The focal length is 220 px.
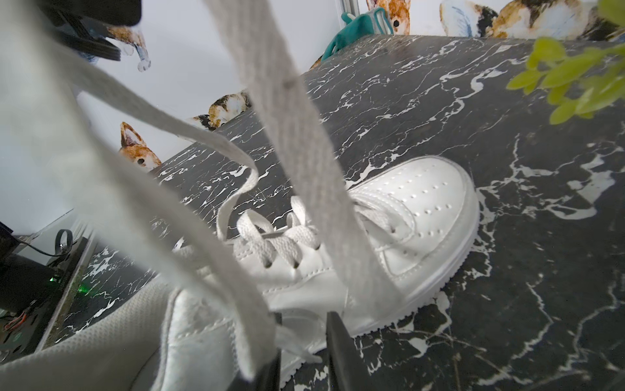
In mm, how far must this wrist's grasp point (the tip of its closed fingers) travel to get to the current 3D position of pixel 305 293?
12

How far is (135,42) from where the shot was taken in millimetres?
467

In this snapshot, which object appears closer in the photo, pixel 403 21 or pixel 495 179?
pixel 495 179

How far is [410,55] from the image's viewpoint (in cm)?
38.8

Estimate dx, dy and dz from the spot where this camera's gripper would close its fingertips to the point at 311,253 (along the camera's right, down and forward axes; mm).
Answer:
(3, -25, 11)

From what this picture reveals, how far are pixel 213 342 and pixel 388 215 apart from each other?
0.104 meters

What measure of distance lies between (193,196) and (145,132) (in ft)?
1.074

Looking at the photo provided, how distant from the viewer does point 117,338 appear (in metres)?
0.125

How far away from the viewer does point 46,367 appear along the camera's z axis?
107 millimetres

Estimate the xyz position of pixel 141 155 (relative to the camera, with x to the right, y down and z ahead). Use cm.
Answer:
(-42.9, -10.4, 58.0)

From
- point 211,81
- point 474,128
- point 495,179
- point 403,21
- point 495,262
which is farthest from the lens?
point 211,81

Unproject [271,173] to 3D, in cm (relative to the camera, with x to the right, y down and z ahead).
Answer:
(-4.6, -3.3, 31.9)

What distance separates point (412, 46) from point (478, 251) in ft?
1.309

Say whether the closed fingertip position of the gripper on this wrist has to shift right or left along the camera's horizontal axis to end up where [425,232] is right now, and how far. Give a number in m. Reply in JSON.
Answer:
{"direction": "right", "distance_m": 0.067}

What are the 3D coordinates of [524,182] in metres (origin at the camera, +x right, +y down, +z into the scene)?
(0.177, -0.011, 0.174)

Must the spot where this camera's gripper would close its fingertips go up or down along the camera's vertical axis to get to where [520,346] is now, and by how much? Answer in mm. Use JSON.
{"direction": "down", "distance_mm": 25}

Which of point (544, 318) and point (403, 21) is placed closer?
point (544, 318)

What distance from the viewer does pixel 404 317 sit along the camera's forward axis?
146mm

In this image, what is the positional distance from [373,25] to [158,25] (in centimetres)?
48.8

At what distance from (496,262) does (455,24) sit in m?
0.422

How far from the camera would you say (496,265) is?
147 mm

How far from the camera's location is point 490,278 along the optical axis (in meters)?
0.143

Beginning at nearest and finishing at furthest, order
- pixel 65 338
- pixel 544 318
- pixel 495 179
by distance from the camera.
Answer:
pixel 544 318 < pixel 495 179 < pixel 65 338

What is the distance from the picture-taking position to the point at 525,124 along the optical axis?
208 mm

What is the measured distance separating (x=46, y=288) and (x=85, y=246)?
0.306 feet

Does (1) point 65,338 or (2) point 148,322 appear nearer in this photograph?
(2) point 148,322

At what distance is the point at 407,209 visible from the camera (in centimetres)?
12.8
